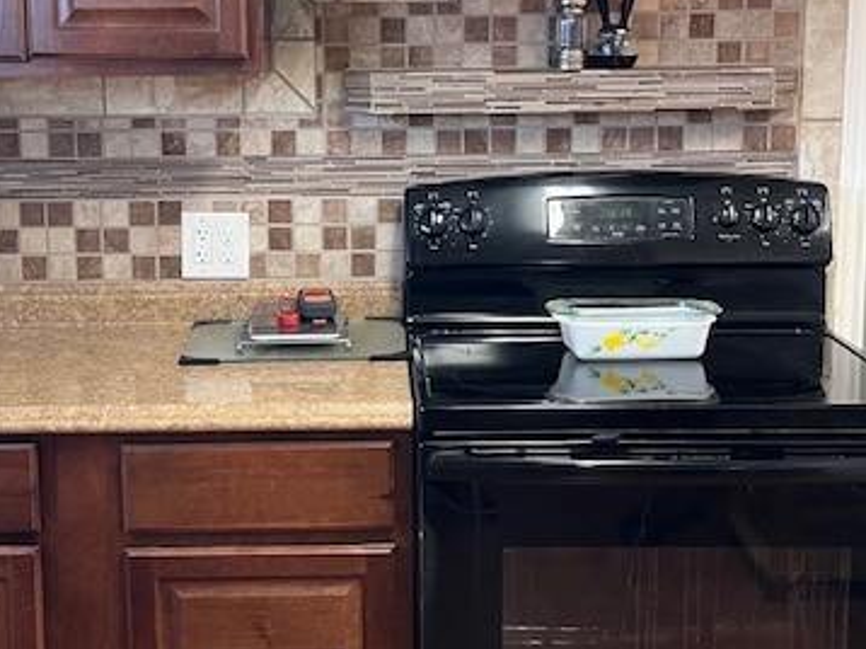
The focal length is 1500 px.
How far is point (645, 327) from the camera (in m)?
2.449
